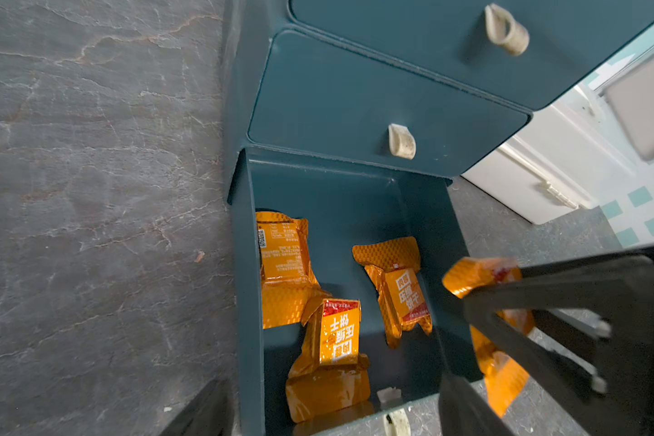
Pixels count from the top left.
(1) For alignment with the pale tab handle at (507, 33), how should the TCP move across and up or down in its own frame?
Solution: right 77 millimetres / up 99 millimetres
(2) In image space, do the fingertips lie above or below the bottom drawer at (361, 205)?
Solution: below
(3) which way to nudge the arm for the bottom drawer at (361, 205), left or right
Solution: right
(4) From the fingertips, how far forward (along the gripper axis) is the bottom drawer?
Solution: 222 millimetres
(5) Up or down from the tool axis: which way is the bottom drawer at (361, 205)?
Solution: down
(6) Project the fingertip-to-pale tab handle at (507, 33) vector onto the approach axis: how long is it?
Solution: 93 millimetres
